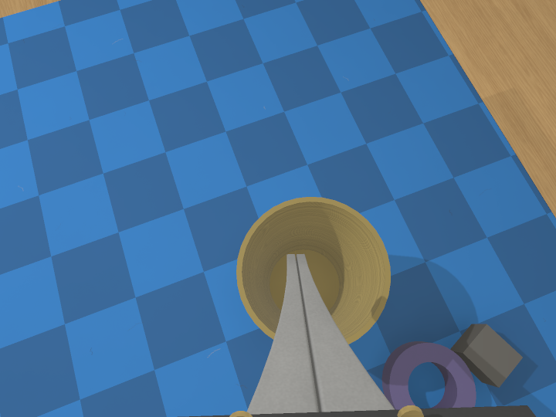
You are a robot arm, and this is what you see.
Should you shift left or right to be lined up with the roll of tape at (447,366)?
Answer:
right
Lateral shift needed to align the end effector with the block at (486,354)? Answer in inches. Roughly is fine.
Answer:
5 right
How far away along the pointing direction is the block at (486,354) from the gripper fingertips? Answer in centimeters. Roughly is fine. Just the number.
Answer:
5
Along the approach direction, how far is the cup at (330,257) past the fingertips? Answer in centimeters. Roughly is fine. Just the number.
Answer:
10
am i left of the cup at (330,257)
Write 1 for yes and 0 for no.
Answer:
1
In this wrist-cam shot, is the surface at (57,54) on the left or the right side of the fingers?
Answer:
left
